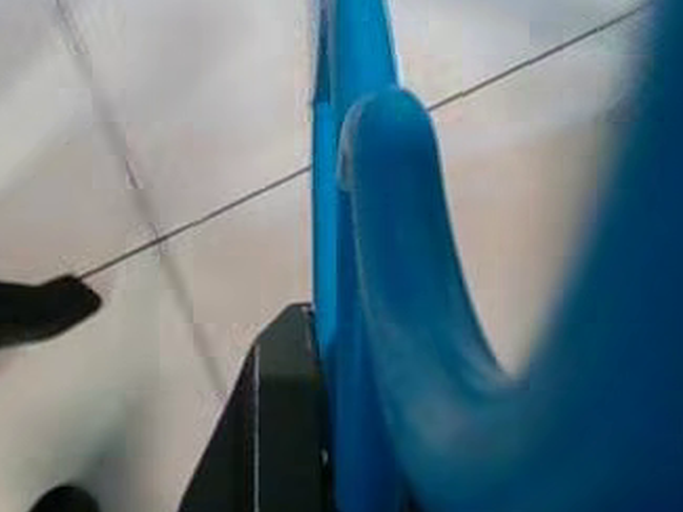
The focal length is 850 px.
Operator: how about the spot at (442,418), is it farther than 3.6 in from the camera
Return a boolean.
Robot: false
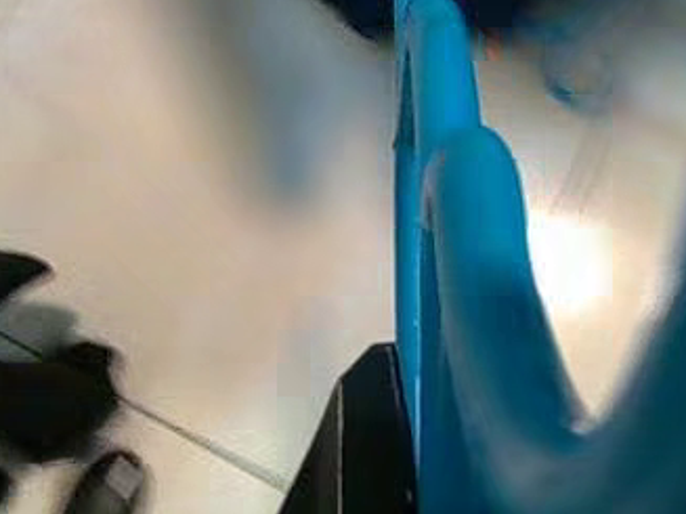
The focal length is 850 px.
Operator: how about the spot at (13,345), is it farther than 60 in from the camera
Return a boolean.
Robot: false
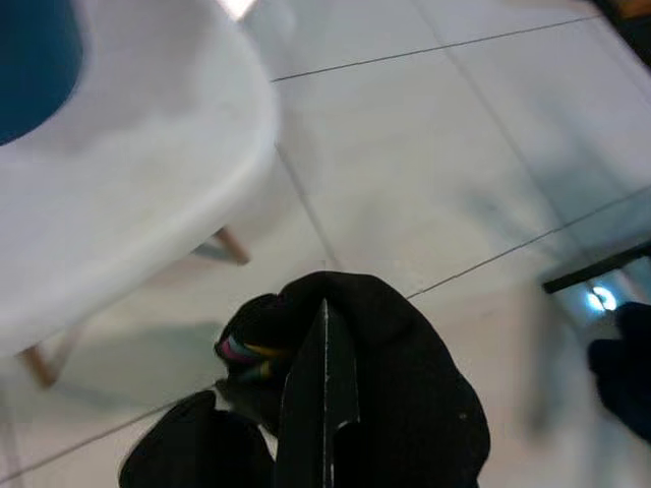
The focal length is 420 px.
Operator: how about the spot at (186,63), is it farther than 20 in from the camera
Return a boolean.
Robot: false
